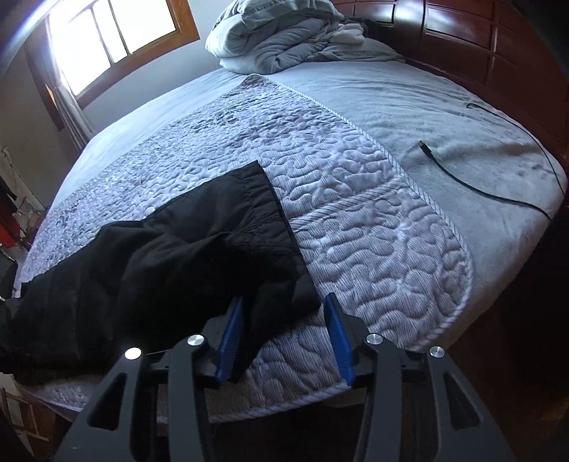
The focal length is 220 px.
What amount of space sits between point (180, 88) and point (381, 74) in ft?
4.034

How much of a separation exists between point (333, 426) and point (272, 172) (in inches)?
11.50

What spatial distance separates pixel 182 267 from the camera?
144 millimetres

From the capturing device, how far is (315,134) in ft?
1.040

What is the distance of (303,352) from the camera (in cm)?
15.7

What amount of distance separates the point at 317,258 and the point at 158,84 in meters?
2.230

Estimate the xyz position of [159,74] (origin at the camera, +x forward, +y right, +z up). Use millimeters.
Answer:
(1308, -1139, 1532)

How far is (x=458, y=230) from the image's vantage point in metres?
0.184

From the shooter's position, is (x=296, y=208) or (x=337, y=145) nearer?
(x=296, y=208)

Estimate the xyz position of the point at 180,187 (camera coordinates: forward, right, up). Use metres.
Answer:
(0.311, -0.164, 0.086)

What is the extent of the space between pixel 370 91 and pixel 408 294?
0.491m

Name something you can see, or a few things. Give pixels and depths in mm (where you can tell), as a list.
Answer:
- dark wooden headboard [479, 42]
- white quilted cover [355, 213]: 223 mm
- black cable [461, 181]
- pale sheet [408, 100]: 365 mm

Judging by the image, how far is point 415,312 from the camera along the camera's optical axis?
6.17 inches

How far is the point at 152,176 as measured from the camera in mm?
375

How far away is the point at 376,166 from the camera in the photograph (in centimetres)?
25.1

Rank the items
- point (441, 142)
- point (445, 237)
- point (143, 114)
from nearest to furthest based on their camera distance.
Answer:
point (445, 237) → point (441, 142) → point (143, 114)

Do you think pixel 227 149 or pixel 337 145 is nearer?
pixel 337 145

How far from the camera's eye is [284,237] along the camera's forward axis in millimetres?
214
